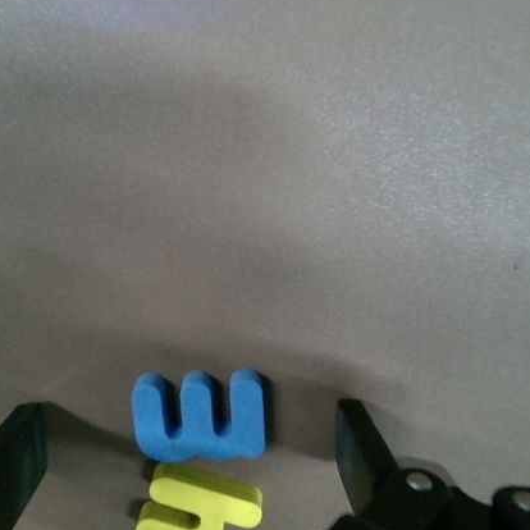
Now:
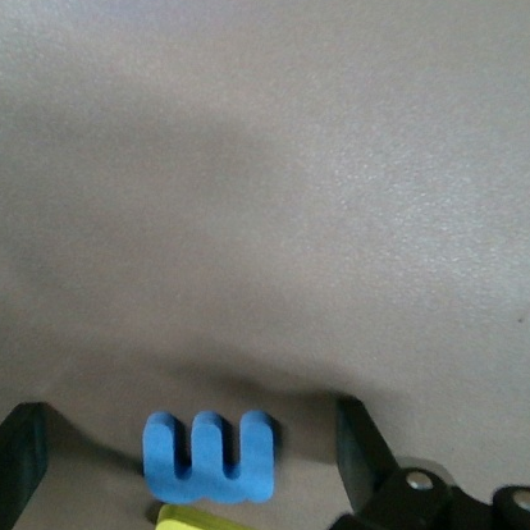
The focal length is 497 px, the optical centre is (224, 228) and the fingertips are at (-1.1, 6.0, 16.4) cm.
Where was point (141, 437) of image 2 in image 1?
[131, 402]
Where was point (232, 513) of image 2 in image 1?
[225, 470]
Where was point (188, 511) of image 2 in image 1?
[181, 469]
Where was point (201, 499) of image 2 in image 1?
[193, 457]
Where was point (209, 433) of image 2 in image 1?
[199, 392]
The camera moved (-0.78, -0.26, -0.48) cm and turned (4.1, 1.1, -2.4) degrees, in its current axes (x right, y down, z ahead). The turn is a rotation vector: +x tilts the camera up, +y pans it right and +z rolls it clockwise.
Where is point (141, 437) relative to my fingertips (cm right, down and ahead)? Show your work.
In image 1: (131, 402)
Lens distortion: small
Corrected for the turn = (131, 402) rotated by (-4.1, -1.1, 2.4) degrees = (110, 439)
Disparity in x = 110 - 141 = -31 px
Pixels from centre = 110 - 224 = -114 px
Depth = (focal length * move right - pixels from centre * move ahead) / disparity = (497 * (-0.78) - (-114) * (-0.48)) / (-31) = (-387.66 - 54.72) / (-31) = -442.38 / (-31) = 14.3 cm
Right of the camera = (x - centre x) * depth / focal length = (141 - 224) * 14.3 / 497 = -2.4 cm
Down from the camera = (y - centre y) * depth / focal length = (437 - 228) * 14.3 / 497 = 6.0 cm
From the fingertips = (right, down, depth) - fingertips = (-2.4, 6.0, 14.3) - (-1.1, 6.0, 16.4) = (-1.3, 0.0, -2.1) cm
Would closing now pinch that exact spot? yes
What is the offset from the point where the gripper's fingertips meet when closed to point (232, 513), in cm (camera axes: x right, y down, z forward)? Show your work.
In image 1: (225, 470)
Lens distortion: small
Corrected for the turn = (225, 470) rotated by (-4.1, -1.1, 2.4) degrees = (204, 515)
Disparity in x = 204 - 232 = -28 px
Pixels from centre = 204 - 224 = -20 px
Depth = (focal length * move right - pixels from centre * move ahead) / disparity = (497 * (-0.78) - (-20) * (-0.48)) / (-28) = (-387.66 - 9.6) / (-28) = -397.26 / (-28) = 14.2 cm
Right of the camera = (x - centre x) * depth / focal length = (232 - 224) * 14.2 / 497 = 0.2 cm
Down from the camera = (y - centre y) * depth / focal length = (513 - 228) * 14.2 / 497 = 8.1 cm
From the fingertips = (right, down, depth) - fingertips = (0.2, 8.1, 14.2) - (-1.1, 6.0, 16.4) = (1.3, 2.1, -2.2) cm
Would closing now pinch that exact spot? no
